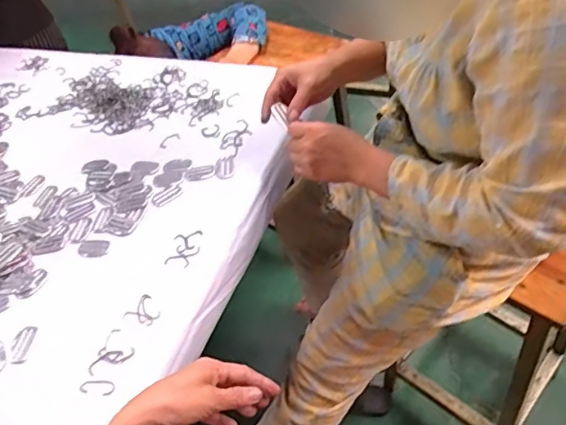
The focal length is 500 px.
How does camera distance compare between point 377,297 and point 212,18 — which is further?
point 212,18

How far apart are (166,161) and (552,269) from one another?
0.618 metres

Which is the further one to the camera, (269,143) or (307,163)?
(269,143)

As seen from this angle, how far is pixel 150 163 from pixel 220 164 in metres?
0.114

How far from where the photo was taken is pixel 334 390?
0.845 meters

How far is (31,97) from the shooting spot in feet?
3.219

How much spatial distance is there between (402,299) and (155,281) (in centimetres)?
33.1

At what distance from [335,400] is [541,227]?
0.500 metres

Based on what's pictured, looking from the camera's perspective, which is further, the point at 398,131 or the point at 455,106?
the point at 398,131

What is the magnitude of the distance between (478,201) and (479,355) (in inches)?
38.26

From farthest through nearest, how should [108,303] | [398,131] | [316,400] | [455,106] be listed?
[316,400] → [398,131] → [108,303] → [455,106]

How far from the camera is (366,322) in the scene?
0.748 m

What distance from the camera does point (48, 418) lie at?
1.725ft

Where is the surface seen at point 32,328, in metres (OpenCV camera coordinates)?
(-0.304, 0.141, 0.606)

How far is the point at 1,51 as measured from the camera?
105.6 cm

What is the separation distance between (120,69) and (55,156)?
27.5cm

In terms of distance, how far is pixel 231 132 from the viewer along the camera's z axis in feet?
2.700

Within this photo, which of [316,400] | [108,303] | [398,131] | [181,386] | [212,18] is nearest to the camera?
[181,386]

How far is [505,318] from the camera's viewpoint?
124.9 cm

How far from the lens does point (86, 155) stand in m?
0.818

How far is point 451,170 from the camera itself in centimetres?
56.2

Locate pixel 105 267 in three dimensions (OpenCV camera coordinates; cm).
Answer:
(-23.3, 7.2, 65.6)

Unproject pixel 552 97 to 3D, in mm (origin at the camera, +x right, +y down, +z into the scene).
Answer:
(222, -95, 413)
